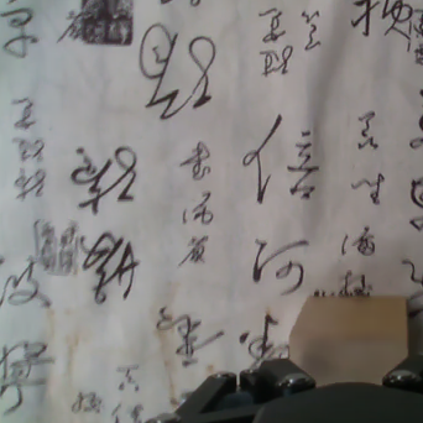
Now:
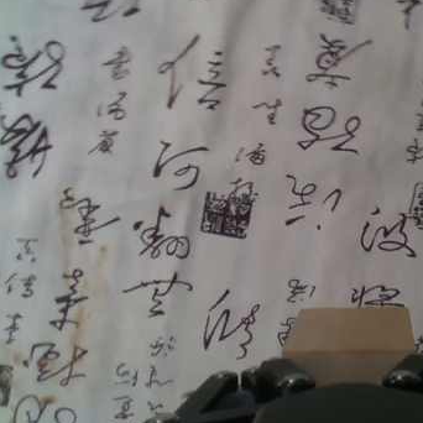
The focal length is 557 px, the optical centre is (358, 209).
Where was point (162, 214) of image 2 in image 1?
[269, 322]
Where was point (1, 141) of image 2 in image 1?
[85, 265]
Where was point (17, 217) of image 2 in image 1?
[113, 343]
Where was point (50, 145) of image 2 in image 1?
[136, 262]
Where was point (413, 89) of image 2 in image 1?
out of view
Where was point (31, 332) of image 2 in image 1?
out of view
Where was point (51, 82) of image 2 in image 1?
[127, 192]
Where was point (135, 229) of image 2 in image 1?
[241, 342]
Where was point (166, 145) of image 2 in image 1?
[262, 244]
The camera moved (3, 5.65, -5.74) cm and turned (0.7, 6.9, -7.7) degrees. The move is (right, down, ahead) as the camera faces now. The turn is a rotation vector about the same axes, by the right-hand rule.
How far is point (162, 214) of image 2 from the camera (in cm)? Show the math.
Match in image 1: (269, 322)
Lens distortion: small
With the camera's turn undone = (269, 322) rotated by (-0.7, -6.9, 7.7) degrees = (183, 314)
Parallax in y = 314 - 214 = 100 px
Pixels from centre = 314 - 209 = 105 px
Depth = (focal length × move down - pixels from centre × move ahead) / parallax = (557 × 5.65 - 105 × (-5.74)) / 100 = (3147.05 - (-602.7)) / 100 = 3749.75 / 100 = 37.5 cm
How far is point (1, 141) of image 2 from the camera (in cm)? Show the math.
Match in image 1: (85, 265)
Lens distortion: small
With the camera's turn undone = (85, 265) rotated by (-0.7, -6.9, 7.7) degrees = (-10, 232)
Parallax in y = 232 - 141 = 91 px
Pixels from centre = 232 - 209 = 23 px
Depth = (focal length × move down - pixels from centre × move ahead) / parallax = (557 × 5.65 - 23 × (-5.74)) / 91 = (3147.05 - (-132.02)) / 91 = 3279.07 / 91 = 36.0 cm
